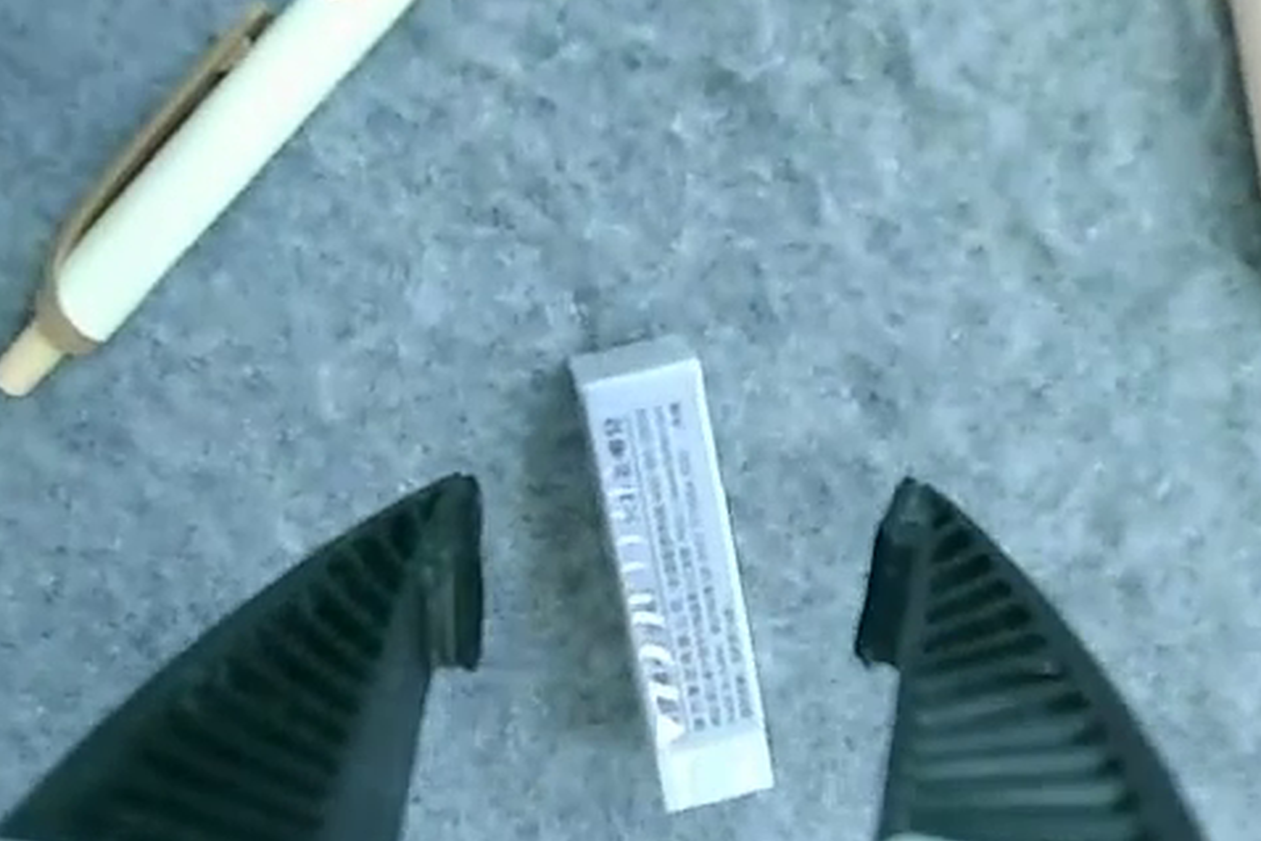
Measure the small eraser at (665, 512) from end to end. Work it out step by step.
Real size ≈ 6.1 cm
Edges: (631, 347), (727, 801)
Apparent size = sqrt((727 - 631)^2 + (801 - 347)^2) = 464 px
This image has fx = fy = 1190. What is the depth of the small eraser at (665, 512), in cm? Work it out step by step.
Distance from the camera = focal length * real size / apparent size = 1190 * 6.1 / 464 = 15.6 cm
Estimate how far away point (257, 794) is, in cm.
8.4
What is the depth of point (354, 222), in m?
0.157
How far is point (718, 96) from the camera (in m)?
0.157
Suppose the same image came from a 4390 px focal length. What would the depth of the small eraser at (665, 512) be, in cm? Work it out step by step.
Distance from the camera = focal length * real size / apparent size = 4390 * 6.1 / 464 = 57.7 cm
